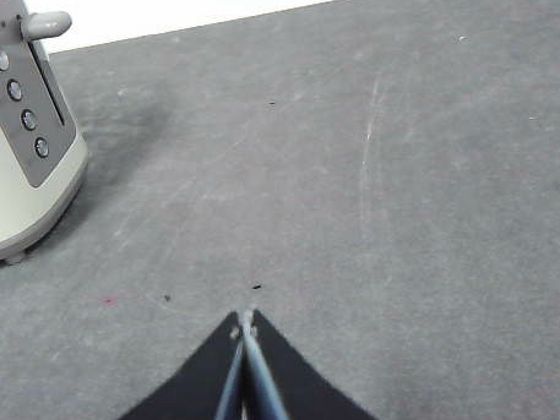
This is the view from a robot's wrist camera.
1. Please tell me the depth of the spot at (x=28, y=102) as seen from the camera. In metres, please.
approx. 0.355m
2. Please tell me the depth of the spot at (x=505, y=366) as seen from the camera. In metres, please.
approx. 0.245m
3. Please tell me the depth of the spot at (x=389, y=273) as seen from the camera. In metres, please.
approx. 0.303m
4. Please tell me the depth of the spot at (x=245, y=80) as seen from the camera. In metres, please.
approx. 0.562m
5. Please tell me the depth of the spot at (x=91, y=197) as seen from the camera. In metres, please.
approx. 0.424m
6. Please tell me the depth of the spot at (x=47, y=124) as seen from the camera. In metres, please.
approx. 0.373m
